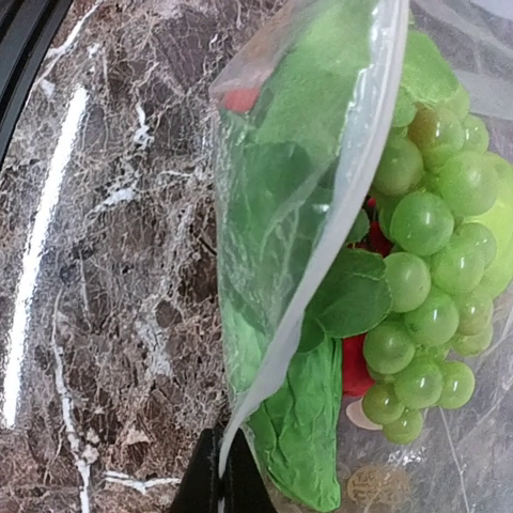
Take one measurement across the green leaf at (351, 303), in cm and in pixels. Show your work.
Real span: about 2.5 cm
Edge pixels: (332, 336), (379, 255)
Apparent span = sqrt((379 - 332)^2 + (336 - 255)^2) = 94 px
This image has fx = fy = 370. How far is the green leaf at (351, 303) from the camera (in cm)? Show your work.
Distance from the camera = focal length * real span / apparent span = 370 * 2.5 / 94 = 9.8 cm
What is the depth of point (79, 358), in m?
0.21
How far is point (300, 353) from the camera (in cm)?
9.8
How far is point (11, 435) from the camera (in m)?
0.20
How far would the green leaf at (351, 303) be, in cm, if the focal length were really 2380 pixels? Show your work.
Distance from the camera = focal length * real span / apparent span = 2380 * 2.5 / 94 = 63.3 cm
